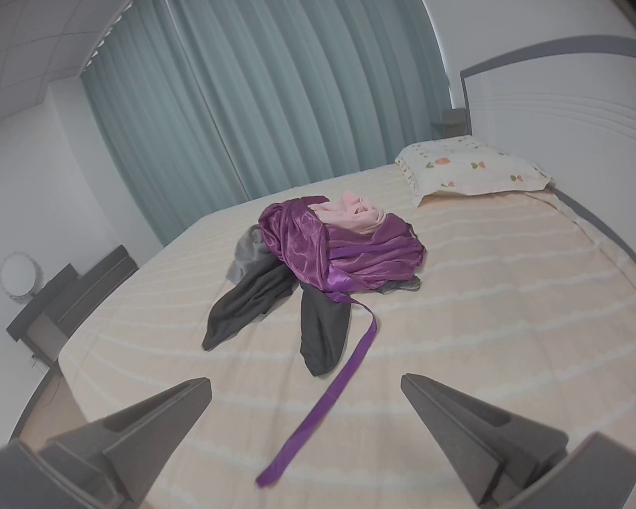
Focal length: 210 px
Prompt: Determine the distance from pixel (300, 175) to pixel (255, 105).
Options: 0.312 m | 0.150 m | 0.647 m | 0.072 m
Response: 0.647 m

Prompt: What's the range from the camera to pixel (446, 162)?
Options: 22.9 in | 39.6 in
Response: 22.9 in

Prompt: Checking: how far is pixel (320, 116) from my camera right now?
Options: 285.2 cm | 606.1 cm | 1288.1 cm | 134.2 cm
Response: 134.2 cm

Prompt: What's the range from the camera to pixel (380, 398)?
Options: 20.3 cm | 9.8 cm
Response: 20.3 cm

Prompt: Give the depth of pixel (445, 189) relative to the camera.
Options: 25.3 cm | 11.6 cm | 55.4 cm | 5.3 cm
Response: 55.4 cm

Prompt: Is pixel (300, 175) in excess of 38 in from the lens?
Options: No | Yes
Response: Yes

